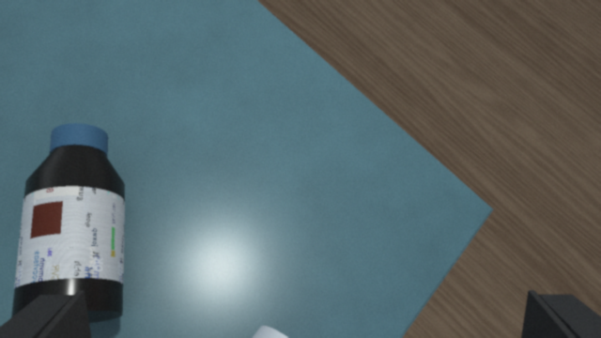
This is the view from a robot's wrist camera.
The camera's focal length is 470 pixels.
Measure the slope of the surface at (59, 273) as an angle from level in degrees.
1°.
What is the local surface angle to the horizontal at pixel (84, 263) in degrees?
24°.
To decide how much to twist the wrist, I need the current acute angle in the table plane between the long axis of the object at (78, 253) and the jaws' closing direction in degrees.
82°.
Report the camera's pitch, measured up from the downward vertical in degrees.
27°.
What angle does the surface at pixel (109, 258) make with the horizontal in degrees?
53°.
